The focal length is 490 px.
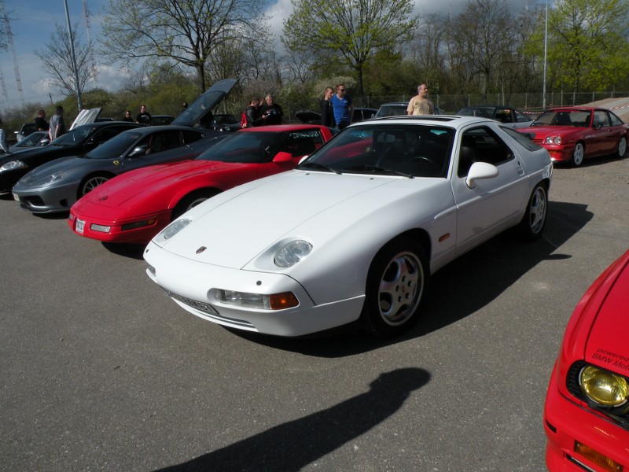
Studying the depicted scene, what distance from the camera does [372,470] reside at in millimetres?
2098

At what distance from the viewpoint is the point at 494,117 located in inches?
507

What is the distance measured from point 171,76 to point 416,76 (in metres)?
22.6

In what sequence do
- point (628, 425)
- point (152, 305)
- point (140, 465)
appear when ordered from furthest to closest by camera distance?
1. point (152, 305)
2. point (140, 465)
3. point (628, 425)

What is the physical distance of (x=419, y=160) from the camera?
383 cm

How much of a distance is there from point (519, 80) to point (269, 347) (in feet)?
174

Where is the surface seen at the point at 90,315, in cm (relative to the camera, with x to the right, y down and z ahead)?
(-176, 63, 383)

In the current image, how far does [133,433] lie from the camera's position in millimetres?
2420

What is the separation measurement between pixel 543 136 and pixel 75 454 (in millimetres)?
10123

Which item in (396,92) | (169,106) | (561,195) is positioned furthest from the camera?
(396,92)

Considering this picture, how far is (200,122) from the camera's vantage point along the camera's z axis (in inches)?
347

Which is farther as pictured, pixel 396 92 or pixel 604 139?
pixel 396 92

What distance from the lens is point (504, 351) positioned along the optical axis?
118 inches

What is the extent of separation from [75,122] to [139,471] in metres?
12.1

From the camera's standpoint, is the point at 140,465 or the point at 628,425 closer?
the point at 628,425

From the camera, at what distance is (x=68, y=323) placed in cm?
371

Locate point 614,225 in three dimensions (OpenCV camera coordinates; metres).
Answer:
(3.49, -0.12, 5.65)

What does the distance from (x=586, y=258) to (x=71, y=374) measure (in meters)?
4.41

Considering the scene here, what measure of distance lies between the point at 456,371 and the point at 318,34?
105ft

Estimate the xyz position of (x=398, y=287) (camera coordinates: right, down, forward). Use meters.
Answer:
(0.55, 0.34, 3.18)

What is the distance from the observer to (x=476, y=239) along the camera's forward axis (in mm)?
3957

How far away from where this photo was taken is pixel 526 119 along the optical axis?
13.6 metres

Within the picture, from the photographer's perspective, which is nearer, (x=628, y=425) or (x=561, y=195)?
(x=628, y=425)
